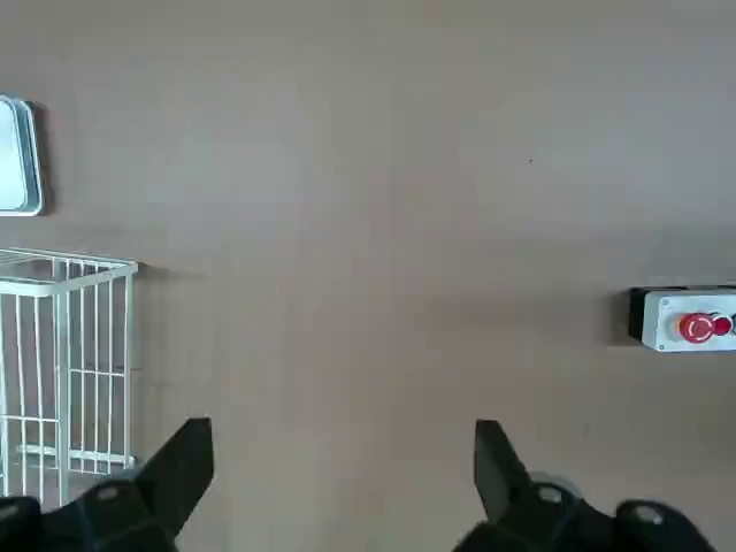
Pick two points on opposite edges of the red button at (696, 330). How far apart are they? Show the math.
True size ~ 3.7 cm
Edges: (696, 313), (696, 343)
Apparent size = 343 - 313 = 30 px
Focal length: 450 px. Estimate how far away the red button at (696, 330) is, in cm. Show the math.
Distance from the camera = focal length * true size / apparent size = 450 * 3.7 / 30 = 55.5 cm
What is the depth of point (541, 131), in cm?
57.2
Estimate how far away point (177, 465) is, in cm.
11.6
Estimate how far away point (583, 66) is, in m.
0.558
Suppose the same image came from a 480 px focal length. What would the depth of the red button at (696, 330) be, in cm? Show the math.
Distance from the camera = focal length * true size / apparent size = 480 * 3.7 / 30 = 59.2 cm
